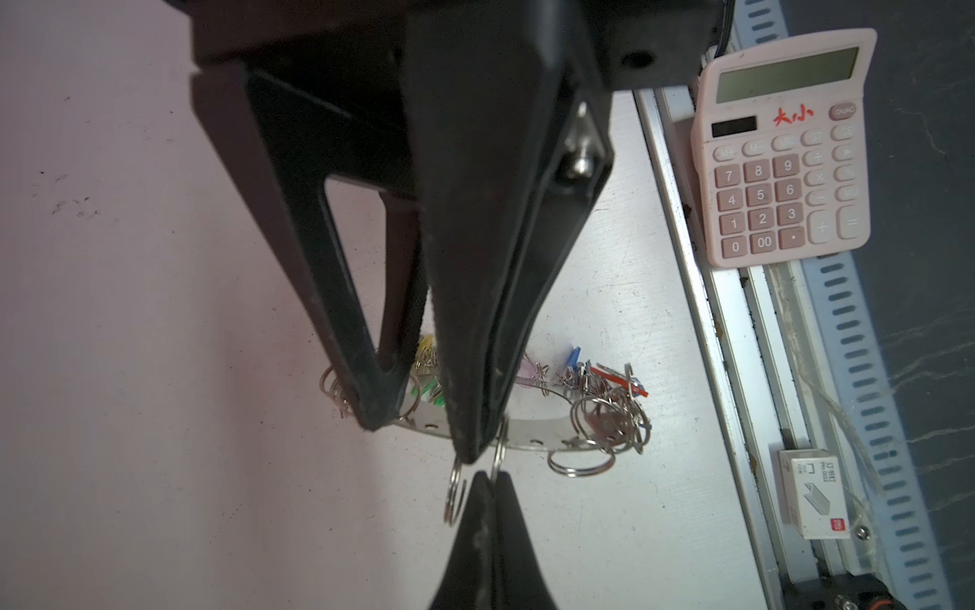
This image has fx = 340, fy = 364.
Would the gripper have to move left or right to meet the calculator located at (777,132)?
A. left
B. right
B
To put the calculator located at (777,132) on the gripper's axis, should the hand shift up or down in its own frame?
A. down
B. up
B
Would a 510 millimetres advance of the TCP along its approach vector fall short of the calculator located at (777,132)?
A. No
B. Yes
A
